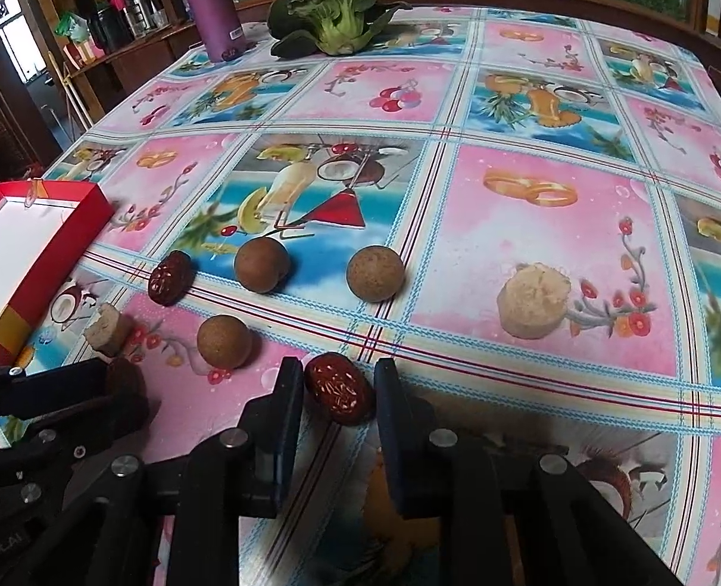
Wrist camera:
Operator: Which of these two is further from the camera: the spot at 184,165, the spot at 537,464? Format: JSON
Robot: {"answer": "spot at 184,165"}
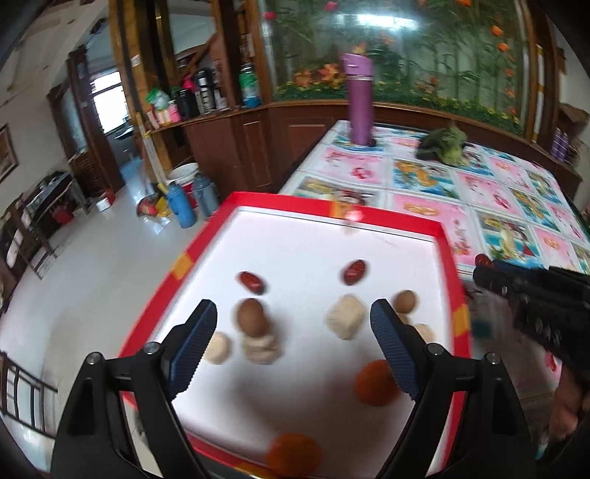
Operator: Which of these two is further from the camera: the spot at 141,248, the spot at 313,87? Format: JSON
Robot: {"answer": "spot at 141,248"}
